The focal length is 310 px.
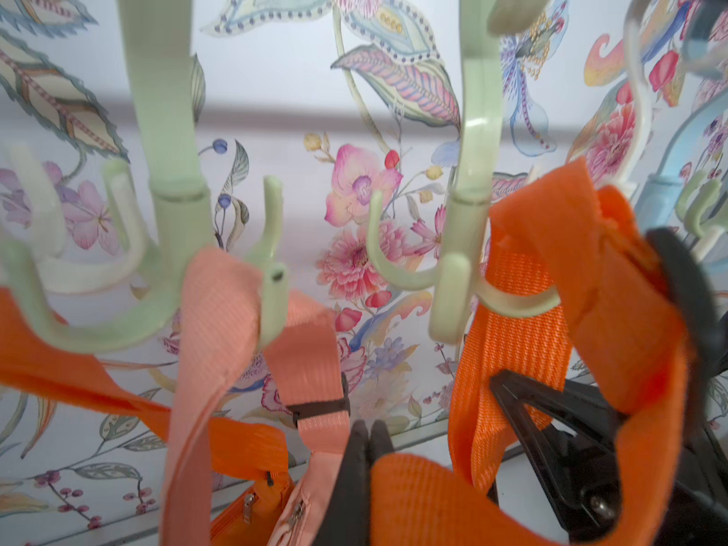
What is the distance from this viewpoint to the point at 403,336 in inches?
18.74

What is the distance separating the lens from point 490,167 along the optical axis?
94mm

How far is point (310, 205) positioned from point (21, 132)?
8.63 inches

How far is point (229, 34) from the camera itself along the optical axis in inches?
9.48

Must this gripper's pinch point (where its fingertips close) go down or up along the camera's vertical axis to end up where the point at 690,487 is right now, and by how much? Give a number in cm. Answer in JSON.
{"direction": "down", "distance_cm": 3.2}

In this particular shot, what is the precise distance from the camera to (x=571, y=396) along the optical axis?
14.4cm

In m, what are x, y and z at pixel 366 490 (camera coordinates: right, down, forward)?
(0.001, 0.046, 0.070)

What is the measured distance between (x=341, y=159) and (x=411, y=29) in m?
0.13

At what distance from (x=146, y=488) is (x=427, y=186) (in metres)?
0.54

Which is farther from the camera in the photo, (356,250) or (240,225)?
(356,250)

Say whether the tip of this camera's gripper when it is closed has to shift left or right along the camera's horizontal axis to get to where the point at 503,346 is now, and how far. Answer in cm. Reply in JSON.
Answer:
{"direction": "right", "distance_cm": 6.7}

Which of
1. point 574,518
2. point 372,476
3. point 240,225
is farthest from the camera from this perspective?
point 240,225

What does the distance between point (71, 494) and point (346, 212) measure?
47.5 centimetres

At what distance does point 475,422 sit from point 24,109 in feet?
1.19

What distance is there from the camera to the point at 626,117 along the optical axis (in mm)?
417

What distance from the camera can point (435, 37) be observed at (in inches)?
11.43

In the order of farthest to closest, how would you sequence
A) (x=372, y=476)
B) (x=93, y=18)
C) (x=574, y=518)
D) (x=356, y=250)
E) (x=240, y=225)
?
(x=356, y=250), (x=240, y=225), (x=93, y=18), (x=574, y=518), (x=372, y=476)

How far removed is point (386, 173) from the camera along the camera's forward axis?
1.107 feet

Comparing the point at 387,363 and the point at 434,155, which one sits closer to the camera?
the point at 434,155

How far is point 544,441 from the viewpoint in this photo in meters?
0.16

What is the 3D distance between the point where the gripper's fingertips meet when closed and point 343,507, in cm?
3.2

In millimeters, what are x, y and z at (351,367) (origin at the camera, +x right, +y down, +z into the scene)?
(-18, 134, 468)

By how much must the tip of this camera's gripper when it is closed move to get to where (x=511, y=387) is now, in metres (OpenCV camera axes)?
(0.070, 0.004, 0.054)

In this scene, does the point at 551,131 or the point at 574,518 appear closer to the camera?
the point at 574,518

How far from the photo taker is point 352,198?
1.108 feet

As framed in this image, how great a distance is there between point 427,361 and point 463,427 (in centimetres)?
36.1

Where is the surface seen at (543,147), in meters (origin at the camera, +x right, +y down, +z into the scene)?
(0.237, -0.156, 0.395)
